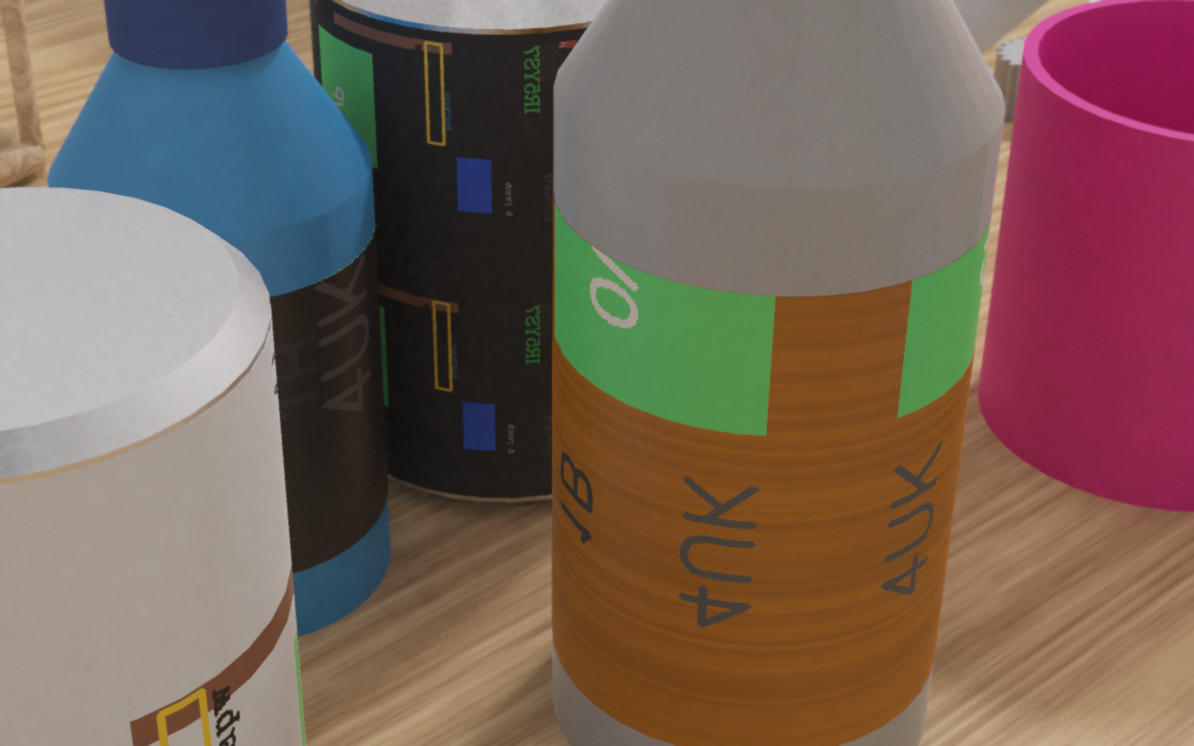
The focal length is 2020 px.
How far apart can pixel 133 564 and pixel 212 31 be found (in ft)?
0.361

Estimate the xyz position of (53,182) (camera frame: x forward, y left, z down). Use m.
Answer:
(0.346, 0.093, -0.033)

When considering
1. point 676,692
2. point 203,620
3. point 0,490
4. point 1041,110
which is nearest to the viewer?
point 0,490

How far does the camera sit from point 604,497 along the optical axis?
1.043 ft

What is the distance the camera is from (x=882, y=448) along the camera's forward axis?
0.304 metres

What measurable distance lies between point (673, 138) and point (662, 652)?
0.089 meters

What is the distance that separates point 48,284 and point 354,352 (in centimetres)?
9.7

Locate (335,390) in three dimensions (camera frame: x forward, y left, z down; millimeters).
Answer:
(359, 46, 3)

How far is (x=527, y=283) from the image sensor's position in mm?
385

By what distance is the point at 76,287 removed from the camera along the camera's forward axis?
0.879 ft

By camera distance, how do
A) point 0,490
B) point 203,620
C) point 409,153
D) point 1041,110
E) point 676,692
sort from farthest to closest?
point 1041,110, point 409,153, point 676,692, point 203,620, point 0,490

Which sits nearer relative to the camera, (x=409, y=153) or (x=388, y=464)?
(x=409, y=153)

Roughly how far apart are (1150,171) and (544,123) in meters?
0.116

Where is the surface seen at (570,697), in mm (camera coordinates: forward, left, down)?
(350, 5, 56)

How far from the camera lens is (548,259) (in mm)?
383

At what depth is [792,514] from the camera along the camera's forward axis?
306 mm

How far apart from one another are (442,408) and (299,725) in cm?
11.0

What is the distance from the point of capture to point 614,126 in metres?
0.287

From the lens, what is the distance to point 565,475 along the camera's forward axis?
0.328 metres

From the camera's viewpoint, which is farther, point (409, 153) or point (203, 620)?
point (409, 153)

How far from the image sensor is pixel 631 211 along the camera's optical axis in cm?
28.8

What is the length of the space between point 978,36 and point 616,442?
1.136 ft
